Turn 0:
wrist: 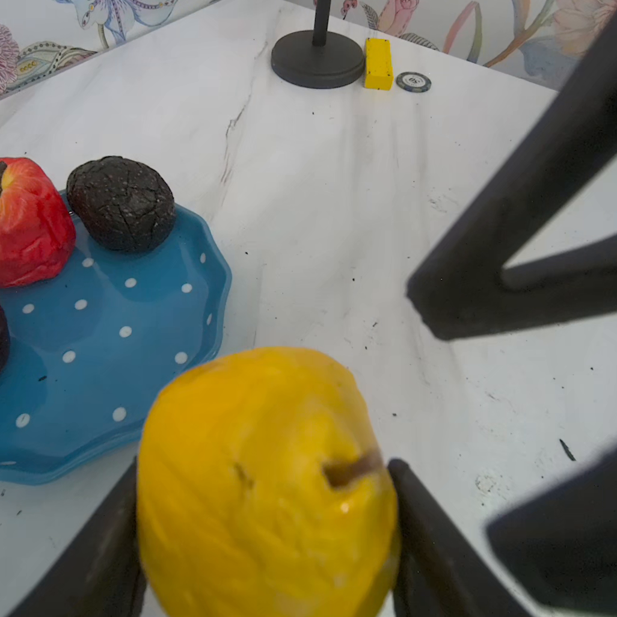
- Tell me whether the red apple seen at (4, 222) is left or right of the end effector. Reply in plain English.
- My answer: left.
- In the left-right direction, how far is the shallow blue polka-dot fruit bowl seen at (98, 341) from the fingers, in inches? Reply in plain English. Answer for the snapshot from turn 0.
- Probably 4.1 inches left.
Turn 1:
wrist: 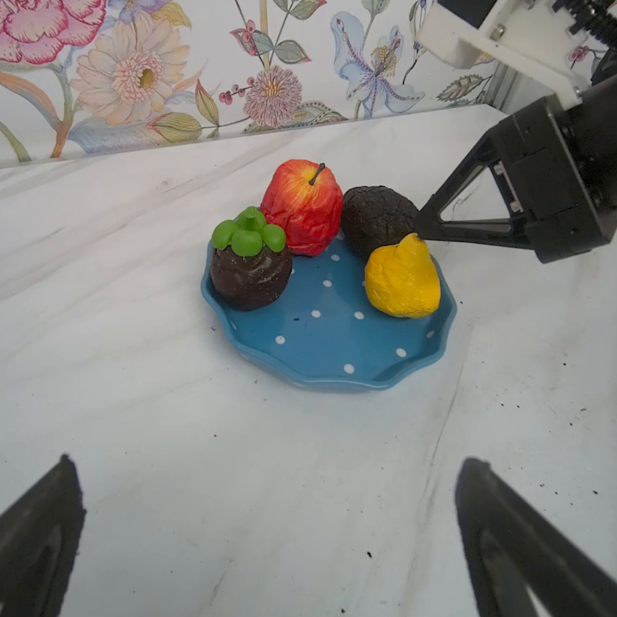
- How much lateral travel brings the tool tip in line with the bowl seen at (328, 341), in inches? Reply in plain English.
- Roughly 1.6 inches right for the bowl seen at (328, 341).
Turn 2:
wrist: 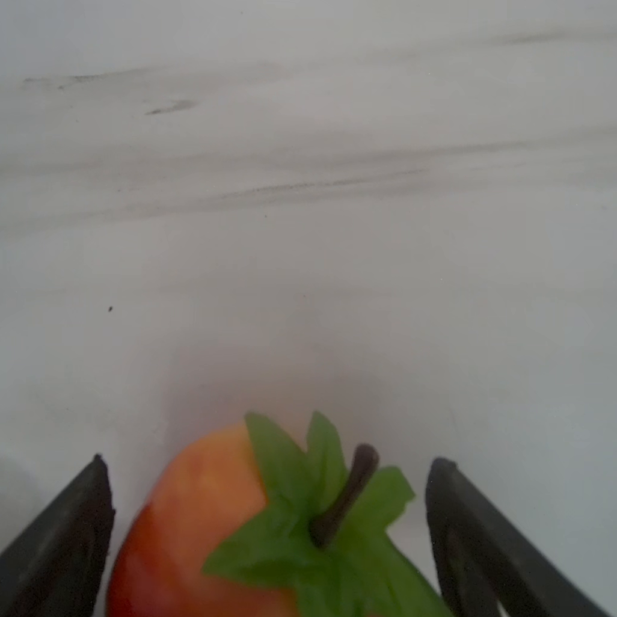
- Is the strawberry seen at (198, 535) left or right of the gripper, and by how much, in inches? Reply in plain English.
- For the strawberry seen at (198, 535): 0.6 inches left.
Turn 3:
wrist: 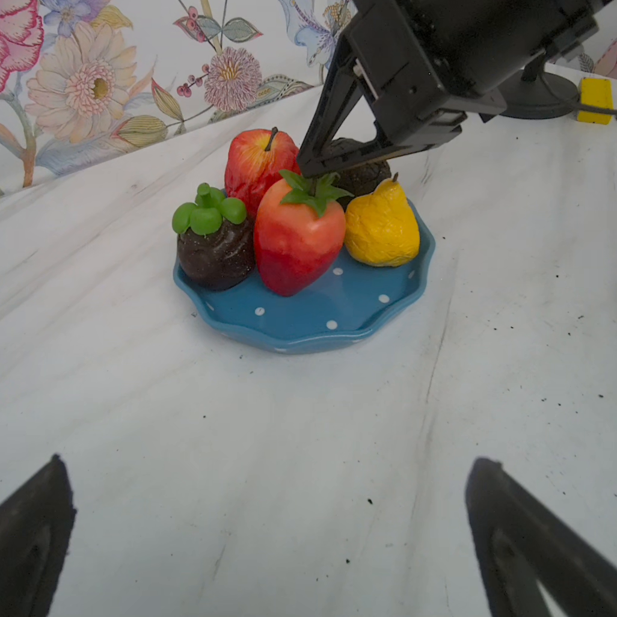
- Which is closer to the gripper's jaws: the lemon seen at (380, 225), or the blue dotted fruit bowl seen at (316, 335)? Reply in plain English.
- Should be the blue dotted fruit bowl.
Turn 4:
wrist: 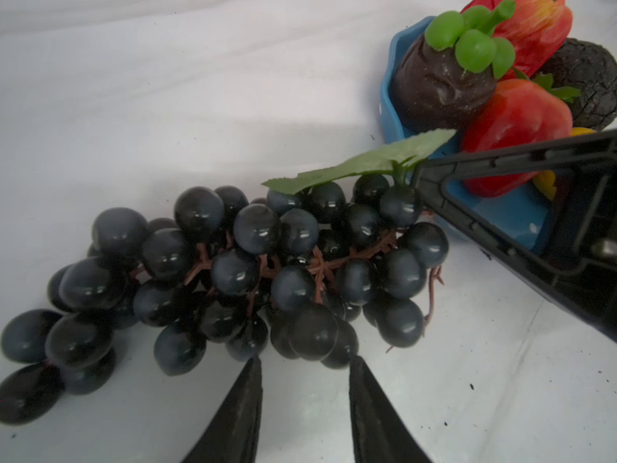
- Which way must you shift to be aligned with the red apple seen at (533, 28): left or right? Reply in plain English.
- My answer: right.
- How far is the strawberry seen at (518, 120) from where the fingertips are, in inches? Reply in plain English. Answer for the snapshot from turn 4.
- 6.8 inches away.
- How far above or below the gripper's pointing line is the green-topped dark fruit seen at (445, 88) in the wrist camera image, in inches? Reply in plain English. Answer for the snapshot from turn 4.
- That's 3.4 inches up, gripper frame.
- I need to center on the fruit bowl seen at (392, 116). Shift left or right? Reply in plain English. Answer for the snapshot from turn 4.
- My answer: right.
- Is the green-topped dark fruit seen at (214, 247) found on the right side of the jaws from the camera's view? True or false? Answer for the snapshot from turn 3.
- False.
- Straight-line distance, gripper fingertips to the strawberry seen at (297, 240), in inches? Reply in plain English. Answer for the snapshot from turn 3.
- About 6.7 inches from the strawberry seen at (297, 240).
